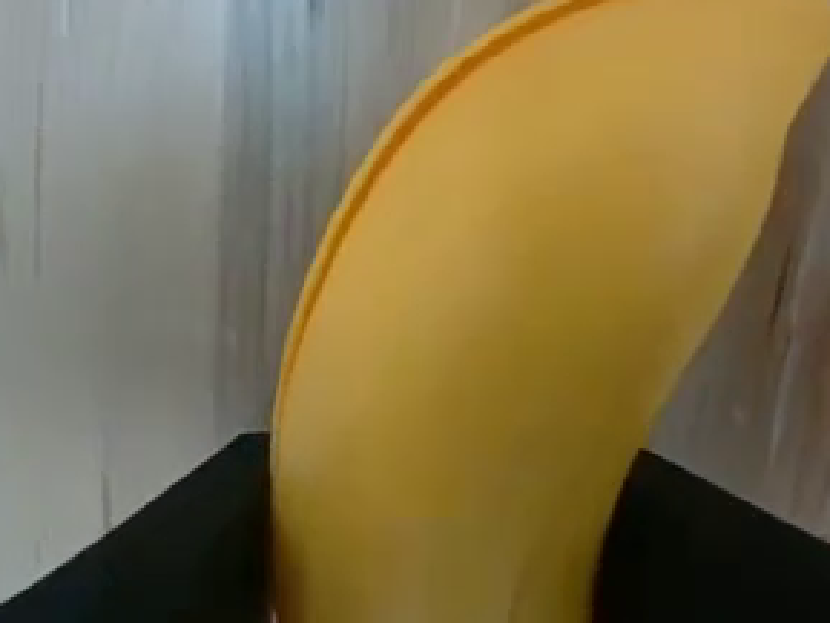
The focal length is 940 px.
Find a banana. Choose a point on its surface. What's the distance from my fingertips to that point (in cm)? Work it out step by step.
Where the fingertips would meet: pixel (422, 471), depth ≈ 11.0 cm
Banana: pixel (552, 208), depth ≈ 7.6 cm
Forward = object depth - fingertip depth = 7.6 - 11.0 = -3.4 cm
Right of the fingertips ≈ 0.8 cm
Down from the fingertips ≈ -2.7 cm
Distance = √(forward² + right² + down²) = √((-3.4)² + 0.8² + (-2.7)²) = 4.4 cm
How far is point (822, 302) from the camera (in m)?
0.099
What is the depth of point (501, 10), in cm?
9.4
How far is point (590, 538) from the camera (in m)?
0.087
